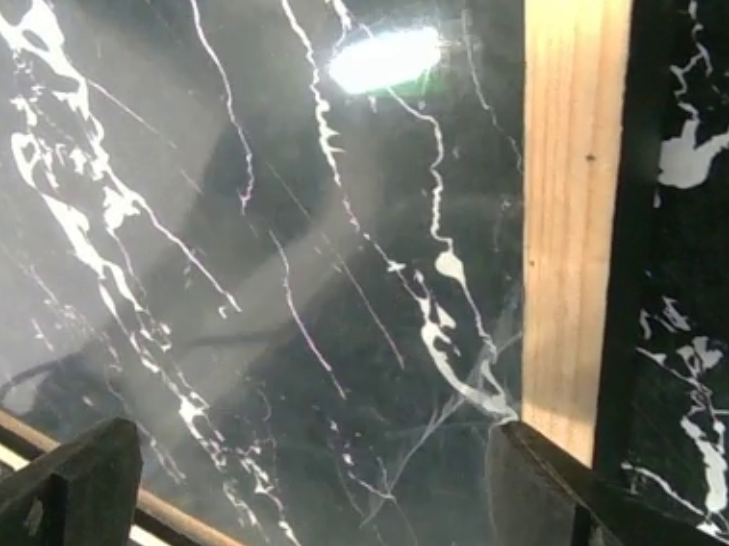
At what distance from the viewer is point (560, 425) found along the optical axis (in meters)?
0.169

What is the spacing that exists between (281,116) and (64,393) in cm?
22.2

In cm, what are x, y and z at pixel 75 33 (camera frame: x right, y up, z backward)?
(-7.1, 5.9, -21.0)

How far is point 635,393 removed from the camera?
0.558 feet

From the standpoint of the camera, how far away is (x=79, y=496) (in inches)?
4.46

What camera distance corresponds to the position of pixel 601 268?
14.3 centimetres

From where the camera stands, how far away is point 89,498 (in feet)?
0.385

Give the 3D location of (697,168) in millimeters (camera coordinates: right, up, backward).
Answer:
(53, 17, -136)

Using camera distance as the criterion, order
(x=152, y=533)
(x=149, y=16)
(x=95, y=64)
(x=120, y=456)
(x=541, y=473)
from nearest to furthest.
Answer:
1. (x=541, y=473)
2. (x=120, y=456)
3. (x=149, y=16)
4. (x=95, y=64)
5. (x=152, y=533)

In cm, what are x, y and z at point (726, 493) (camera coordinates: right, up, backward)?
(7.5, -4.6, -17.0)

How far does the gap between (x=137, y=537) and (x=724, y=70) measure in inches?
12.85

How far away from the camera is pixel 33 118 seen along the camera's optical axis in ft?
0.799

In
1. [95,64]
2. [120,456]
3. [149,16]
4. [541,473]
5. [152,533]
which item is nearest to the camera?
[541,473]

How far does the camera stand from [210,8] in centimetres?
17.9

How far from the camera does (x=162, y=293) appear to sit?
25.8cm

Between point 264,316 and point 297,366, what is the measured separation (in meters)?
0.018

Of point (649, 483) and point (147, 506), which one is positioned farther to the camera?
point (147, 506)

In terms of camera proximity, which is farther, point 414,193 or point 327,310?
point 327,310

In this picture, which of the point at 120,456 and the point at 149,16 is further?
the point at 149,16

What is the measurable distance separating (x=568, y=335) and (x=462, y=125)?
0.044 meters

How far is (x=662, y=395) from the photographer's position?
0.546ft

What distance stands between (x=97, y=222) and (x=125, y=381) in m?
0.079

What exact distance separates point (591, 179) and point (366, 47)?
0.171 feet
